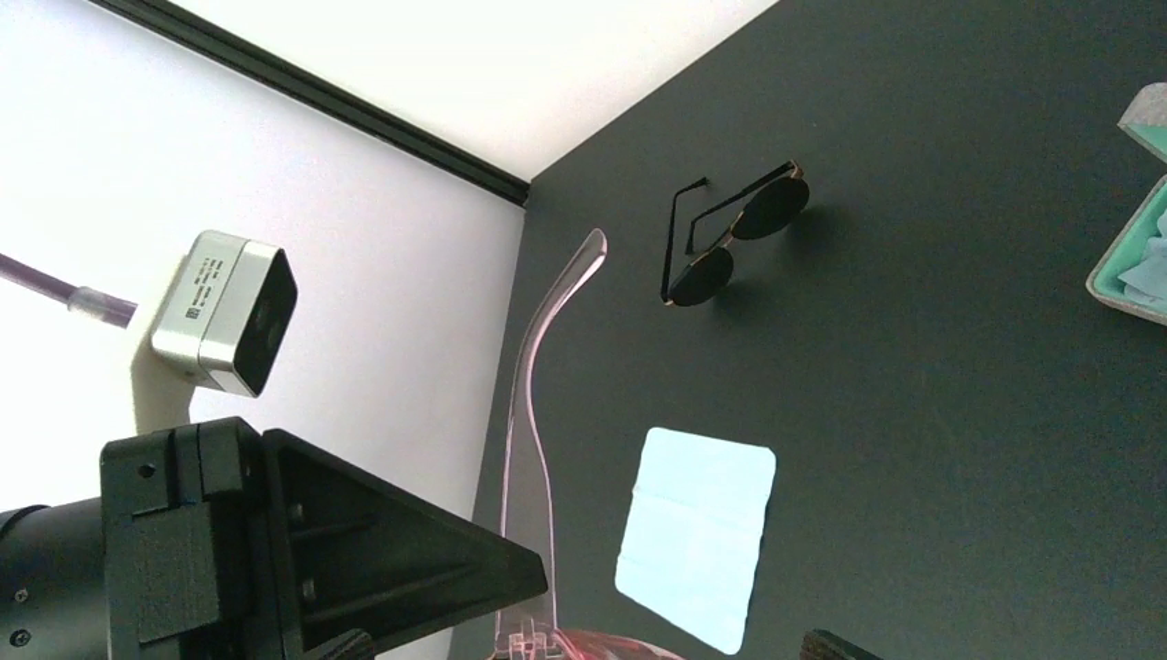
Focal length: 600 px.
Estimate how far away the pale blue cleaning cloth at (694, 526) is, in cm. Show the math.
Actual size ≈ 13.7 cm
Edge pixels: (675, 624), (712, 439)
Apparent size = √((712 - 675)² + (624 - 439)²) = 189 px
Distance from the camera = focal length × actual size / apparent size = 600 × 13.7 / 189 = 43.5 cm
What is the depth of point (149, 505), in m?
0.13
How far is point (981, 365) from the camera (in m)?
0.32
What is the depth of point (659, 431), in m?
0.51
